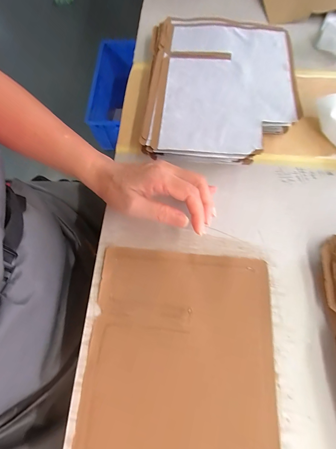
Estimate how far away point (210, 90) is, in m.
0.35
